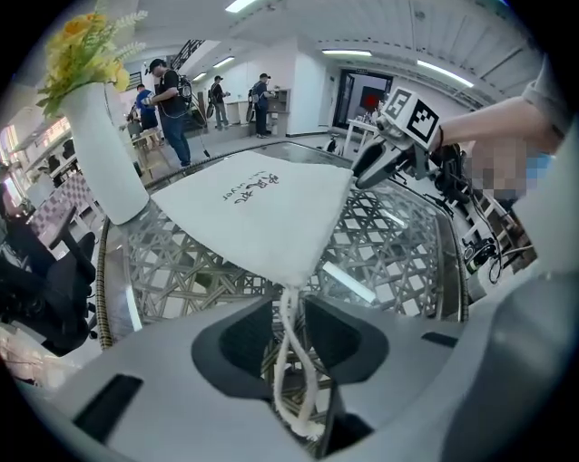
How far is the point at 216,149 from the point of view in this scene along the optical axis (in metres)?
2.505

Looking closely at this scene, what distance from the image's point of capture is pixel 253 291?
134 mm

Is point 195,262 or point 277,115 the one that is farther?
point 277,115

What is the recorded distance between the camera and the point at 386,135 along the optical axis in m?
0.187

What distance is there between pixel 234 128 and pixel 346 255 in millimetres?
4319

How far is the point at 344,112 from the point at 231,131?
4596 mm

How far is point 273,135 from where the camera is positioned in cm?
336.9

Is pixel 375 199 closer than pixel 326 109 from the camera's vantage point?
Yes

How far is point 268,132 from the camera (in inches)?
138.22

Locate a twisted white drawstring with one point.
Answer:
(290,361)

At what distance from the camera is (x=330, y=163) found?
14.87 inches

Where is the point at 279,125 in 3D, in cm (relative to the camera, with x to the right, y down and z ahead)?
(-27.3, -284.1, 312.8)

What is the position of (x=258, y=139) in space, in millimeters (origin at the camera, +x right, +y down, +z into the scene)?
(-803, -2361, 3104)

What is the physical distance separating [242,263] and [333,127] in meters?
6.435

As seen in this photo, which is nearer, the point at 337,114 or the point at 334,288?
the point at 334,288

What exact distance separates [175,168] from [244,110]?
10.096 ft

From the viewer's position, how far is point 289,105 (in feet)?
9.347

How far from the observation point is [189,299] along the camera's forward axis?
0.111 metres
